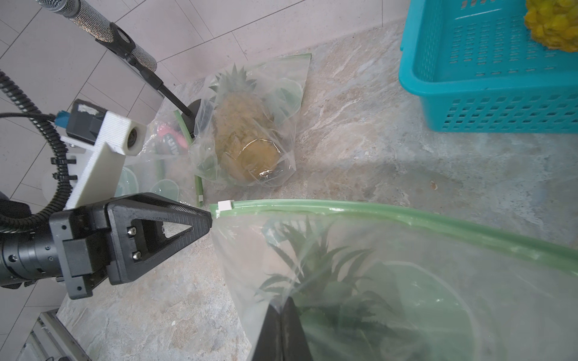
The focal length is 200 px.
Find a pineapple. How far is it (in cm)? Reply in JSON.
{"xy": [247, 152], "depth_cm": 28.5}
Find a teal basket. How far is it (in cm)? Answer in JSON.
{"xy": [488, 80], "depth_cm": 17.3}
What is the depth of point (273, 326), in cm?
7.5
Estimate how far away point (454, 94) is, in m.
0.19
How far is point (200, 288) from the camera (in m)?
0.36
